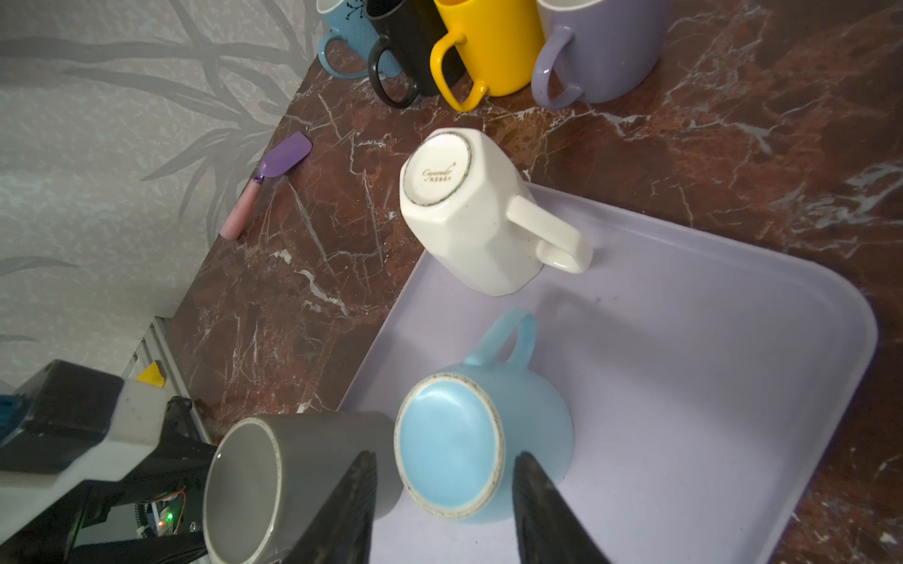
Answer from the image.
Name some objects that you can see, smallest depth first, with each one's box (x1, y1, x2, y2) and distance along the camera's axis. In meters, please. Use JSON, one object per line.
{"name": "light blue mug", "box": [394, 309, 574, 523], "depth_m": 0.145}
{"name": "white mug", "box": [400, 128, 593, 296], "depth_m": 0.175}
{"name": "gray mug", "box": [203, 412, 403, 564], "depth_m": 0.182}
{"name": "light purple tray", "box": [341, 185, 877, 564], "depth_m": 0.185}
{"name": "purple mug", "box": [531, 0, 670, 109], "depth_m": 0.223}
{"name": "yellow mug", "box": [430, 0, 545, 112], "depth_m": 0.269}
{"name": "black mug", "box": [364, 0, 465, 109], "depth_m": 0.313}
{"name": "purple spatula", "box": [220, 132, 312, 241], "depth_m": 0.494}

